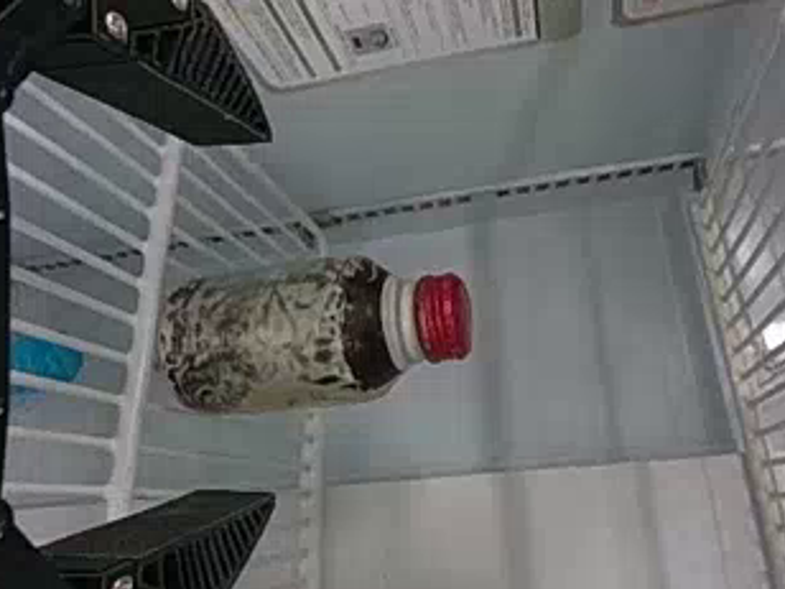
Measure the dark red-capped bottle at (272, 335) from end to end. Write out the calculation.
Physical size: about 13.0 cm
Opposite edges: (160, 346), (470, 318)
Size in pixels = sqrt((470 - 160)^2 + (346 - 318)^2) = 311 px
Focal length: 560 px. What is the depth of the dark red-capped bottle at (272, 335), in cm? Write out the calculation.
Distance from the camera = focal length * physical size / size in pixels = 560 * 13.0 / 311 = 23.4 cm
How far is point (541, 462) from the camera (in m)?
0.359
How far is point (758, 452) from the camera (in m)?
0.314
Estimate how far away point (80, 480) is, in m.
0.406
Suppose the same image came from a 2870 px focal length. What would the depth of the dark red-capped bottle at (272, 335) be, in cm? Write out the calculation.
Distance from the camera = focal length * physical size / size in pixels = 2870 * 13.0 / 311 = 120.0 cm
